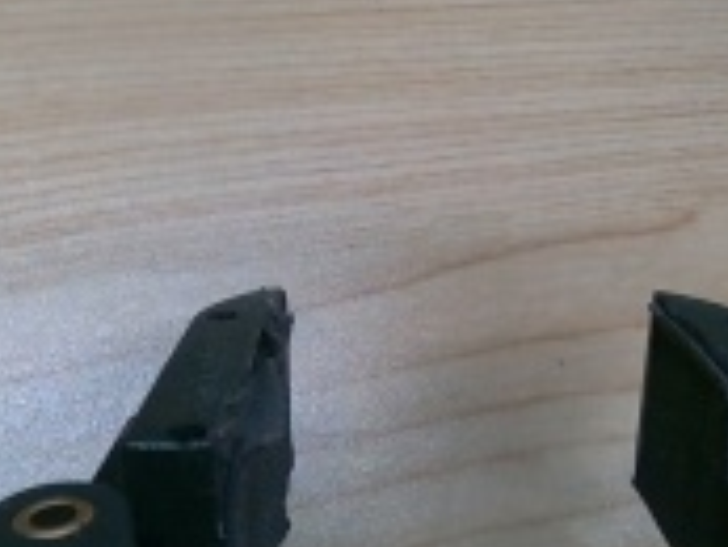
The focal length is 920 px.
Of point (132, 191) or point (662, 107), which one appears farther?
point (662, 107)

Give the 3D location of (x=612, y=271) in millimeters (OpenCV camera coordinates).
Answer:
(37, 0, 135)

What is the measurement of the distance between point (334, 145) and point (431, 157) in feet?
0.048

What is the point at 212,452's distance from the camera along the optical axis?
0.228ft

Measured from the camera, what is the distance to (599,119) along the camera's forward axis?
15.0 centimetres

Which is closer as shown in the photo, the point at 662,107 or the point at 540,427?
the point at 540,427

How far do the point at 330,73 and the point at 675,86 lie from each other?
6.1cm

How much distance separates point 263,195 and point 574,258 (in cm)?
4.6

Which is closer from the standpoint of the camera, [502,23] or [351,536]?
[351,536]

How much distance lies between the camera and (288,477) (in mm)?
108

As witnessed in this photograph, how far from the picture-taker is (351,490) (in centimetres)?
10.9

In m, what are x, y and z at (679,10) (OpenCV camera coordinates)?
(0.058, -0.048, 0.169)

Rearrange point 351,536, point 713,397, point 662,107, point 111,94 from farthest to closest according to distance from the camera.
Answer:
point 662,107, point 111,94, point 351,536, point 713,397

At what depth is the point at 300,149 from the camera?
134mm

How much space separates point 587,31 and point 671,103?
1.9 cm

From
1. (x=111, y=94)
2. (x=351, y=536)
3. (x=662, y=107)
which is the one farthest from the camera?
(x=662, y=107)

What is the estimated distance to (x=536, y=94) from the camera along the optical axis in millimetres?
150

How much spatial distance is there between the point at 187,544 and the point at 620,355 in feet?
0.248

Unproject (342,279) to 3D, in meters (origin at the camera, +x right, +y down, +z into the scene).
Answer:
(-0.003, 0.001, 0.124)

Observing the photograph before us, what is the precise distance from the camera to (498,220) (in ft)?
0.443

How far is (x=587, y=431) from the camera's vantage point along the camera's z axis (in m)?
0.120

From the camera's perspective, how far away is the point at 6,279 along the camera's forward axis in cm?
11.4

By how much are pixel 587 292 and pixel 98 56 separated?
7.9cm
